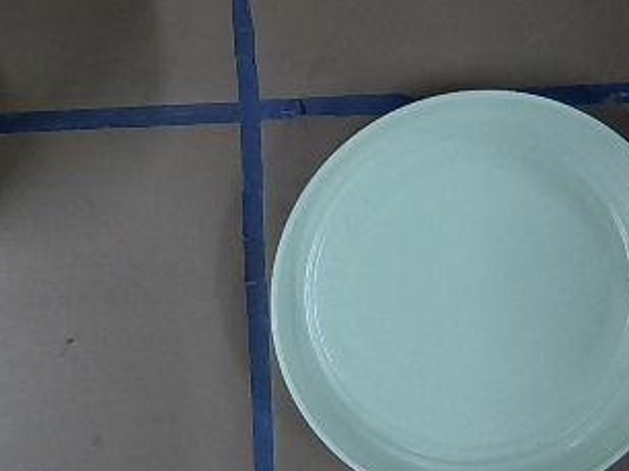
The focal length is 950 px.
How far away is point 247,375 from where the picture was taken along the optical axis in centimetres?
48.1

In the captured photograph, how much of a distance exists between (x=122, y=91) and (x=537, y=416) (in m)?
0.258

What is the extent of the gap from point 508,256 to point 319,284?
0.093 m

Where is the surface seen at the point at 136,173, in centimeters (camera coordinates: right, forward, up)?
(-8.7, 46.1, 3.0)

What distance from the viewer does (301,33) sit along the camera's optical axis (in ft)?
1.486

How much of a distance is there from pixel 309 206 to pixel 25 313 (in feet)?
0.499

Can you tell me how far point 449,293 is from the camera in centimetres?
47.0

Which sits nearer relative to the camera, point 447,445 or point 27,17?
point 27,17

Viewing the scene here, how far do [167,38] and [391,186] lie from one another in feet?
0.424

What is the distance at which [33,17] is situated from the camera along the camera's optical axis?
1.464 ft

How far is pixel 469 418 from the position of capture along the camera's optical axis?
0.481m

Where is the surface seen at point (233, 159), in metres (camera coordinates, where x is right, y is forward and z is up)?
(-0.040, 0.462, 0.037)

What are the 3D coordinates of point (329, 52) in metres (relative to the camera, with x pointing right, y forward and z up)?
(0.008, 0.455, 0.089)

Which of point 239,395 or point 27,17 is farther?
point 239,395

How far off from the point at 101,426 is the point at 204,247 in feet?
0.342

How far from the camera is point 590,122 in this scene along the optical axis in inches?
17.53

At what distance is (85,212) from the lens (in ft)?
1.522

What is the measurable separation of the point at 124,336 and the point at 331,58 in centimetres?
17.1

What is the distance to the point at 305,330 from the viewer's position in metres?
0.463

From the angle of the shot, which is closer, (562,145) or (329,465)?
(562,145)

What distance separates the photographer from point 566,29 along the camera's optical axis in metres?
0.458
